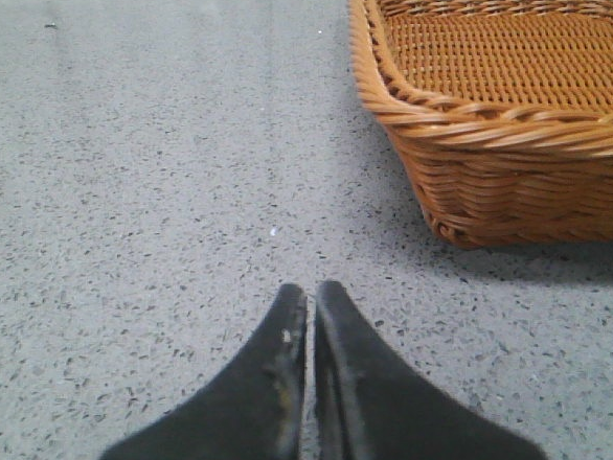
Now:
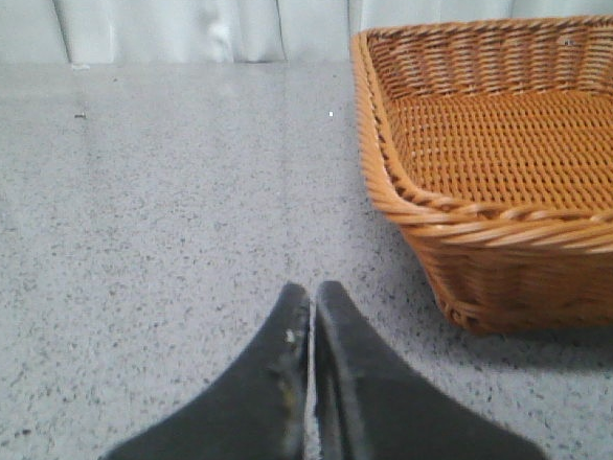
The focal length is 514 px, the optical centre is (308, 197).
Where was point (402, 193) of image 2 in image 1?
[395, 94]
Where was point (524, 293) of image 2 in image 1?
[517, 204]
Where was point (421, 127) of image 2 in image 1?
[414, 45]
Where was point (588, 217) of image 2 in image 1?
[595, 120]
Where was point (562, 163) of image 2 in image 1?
[559, 84]
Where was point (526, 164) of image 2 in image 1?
[523, 84]
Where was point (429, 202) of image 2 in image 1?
[425, 101]
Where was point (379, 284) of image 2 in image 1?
[365, 200]
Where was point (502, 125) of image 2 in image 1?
[499, 46]
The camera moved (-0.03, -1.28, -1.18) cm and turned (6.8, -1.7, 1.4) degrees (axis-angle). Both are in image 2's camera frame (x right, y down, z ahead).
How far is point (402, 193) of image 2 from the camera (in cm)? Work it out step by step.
Same point in image 1: (395, 94)
Lens distortion: small
With the camera's turn undone = (395, 94) rotated by (-6.8, 1.7, -1.4) degrees = (407, 154)
Parallax in y = 154 - 193 = -39 px
Pixels from centre = 154 - 197 = -43 px
Depth = (focal length × move down - pixels from centre × move ahead) / parallax = (514 × (-1.28) - (-43) × (-1.18)) / (-39) = (-657.92 - 50.74) / (-39) = -708.66 / (-39) = 18.2 cm
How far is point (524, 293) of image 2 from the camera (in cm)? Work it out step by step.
Same point in image 1: (517, 204)
Lens distortion: small
With the camera's turn undone = (517, 204) rotated by (-6.8, 1.7, -1.4) degrees = (538, 260)
Parallax in y = 260 - 293 = -33 px
Pixels from centre = 260 - 197 = 63 px
Depth = (focal length × move down - pixels from centre × move ahead) / parallax = (514 × (-1.28) - 63 × (-1.18)) / (-33) = (-657.92 - (-74.34)) / (-33) = -583.58 / (-33) = 17.7 cm
